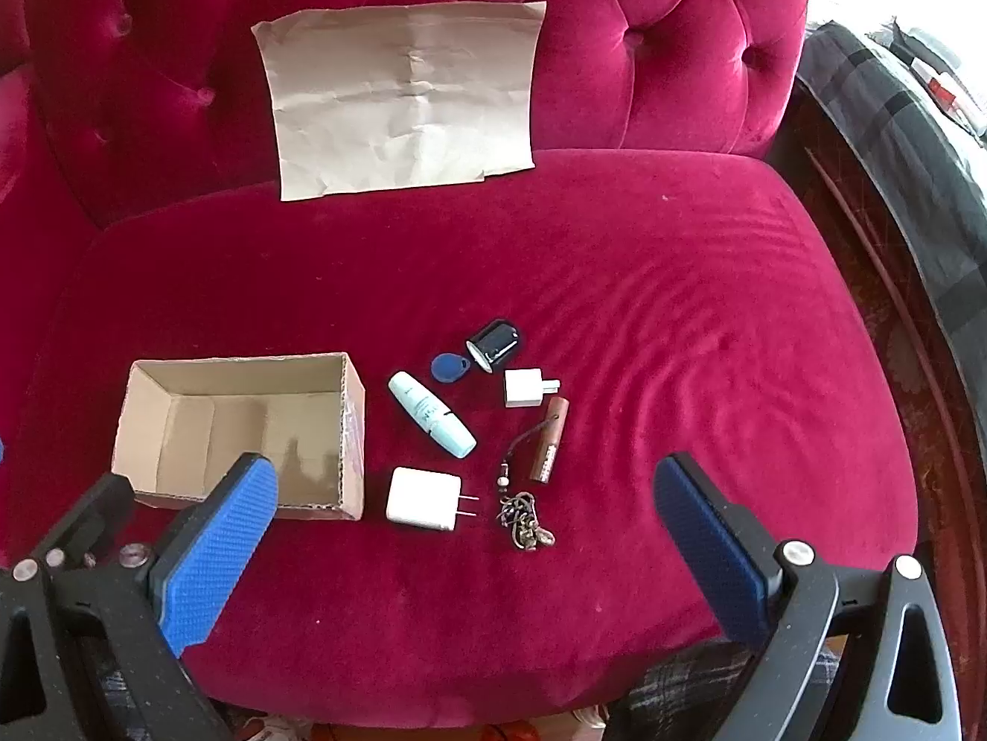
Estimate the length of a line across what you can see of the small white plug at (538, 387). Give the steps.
Actual size: about 4.6 cm
Endpoints: (504, 389), (558, 386)
Apparent size = sqrt((558 - 504)^2 + (389 - 386)^2) = 54 px
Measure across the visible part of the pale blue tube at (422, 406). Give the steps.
Actual size: about 9.0 cm
Endpoints: (392, 376), (469, 453)
Apparent size = sqrt((469 - 392)^2 + (453 - 376)^2) = 109 px
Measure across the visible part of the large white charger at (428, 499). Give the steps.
Actual size: about 5.3 cm
Endpoints: (389, 493), (459, 504)
Apparent size = sqrt((459 - 389)^2 + (504 - 493)^2) = 71 px
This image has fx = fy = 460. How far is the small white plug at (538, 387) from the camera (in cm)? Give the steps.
Distance from the camera = focal length * actual size / apparent size = 460 * 4.6 / 54 = 39.2 cm
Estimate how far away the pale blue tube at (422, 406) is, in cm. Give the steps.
Distance from the camera = focal length * actual size / apparent size = 460 * 9.0 / 109 = 38.0 cm
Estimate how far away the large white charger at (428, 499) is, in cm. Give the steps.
Distance from the camera = focal length * actual size / apparent size = 460 * 5.3 / 71 = 34.3 cm
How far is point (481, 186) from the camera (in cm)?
51.4
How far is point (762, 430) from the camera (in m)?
0.37
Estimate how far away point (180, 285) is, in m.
0.45
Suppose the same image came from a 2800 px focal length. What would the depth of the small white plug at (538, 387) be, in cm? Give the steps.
Distance from the camera = focal length * actual size / apparent size = 2800 * 4.6 / 54 = 238.5 cm
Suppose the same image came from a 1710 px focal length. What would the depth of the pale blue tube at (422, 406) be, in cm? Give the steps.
Distance from the camera = focal length * actual size / apparent size = 1710 * 9.0 / 109 = 141.2 cm
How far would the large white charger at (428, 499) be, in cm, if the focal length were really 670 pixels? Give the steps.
Distance from the camera = focal length * actual size / apparent size = 670 * 5.3 / 71 = 50.0 cm
